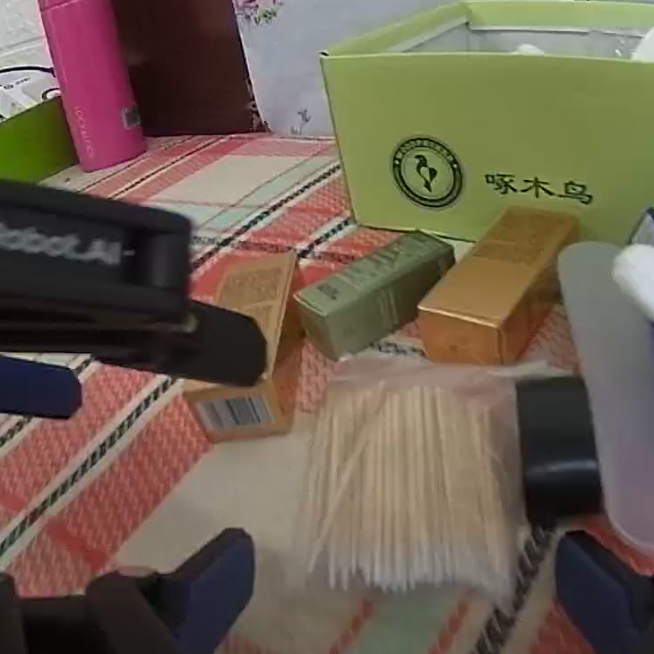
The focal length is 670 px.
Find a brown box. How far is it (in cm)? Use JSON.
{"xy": [482, 314], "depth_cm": 21.2}
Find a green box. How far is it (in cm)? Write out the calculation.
Location: (363, 301)
Endpoints: (307, 333), (453, 254)
Apparent span = sqrt((453 - 307)^2 + (333 - 254)^2) = 166 px
Actual span ≈ 6.3 cm
Depth = focal length * actual span / apparent span = 670 * 6.3 / 166 = 25.4 cm
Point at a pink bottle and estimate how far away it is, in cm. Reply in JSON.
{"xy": [74, 2], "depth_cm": 43.2}
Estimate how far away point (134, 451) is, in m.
0.219
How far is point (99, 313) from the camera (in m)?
0.106
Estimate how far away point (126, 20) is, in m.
0.500
